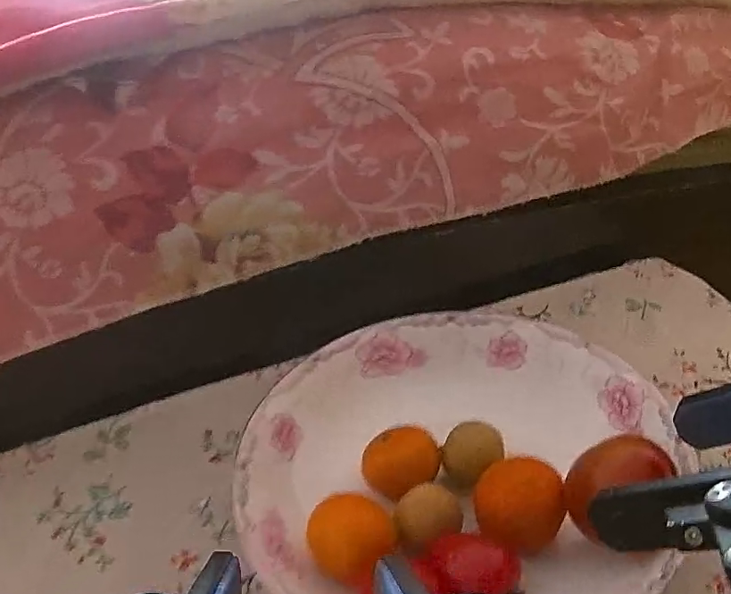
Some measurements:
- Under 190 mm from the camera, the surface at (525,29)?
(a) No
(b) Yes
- (a) No
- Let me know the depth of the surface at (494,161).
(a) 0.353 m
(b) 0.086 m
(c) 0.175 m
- (a) 0.353 m
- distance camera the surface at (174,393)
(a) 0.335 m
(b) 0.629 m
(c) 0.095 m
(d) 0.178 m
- (a) 0.335 m
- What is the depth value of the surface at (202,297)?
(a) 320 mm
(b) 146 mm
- (a) 320 mm
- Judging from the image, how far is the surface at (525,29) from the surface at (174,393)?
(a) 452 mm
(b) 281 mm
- (b) 281 mm
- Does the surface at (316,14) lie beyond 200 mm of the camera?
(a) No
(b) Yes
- (b) Yes
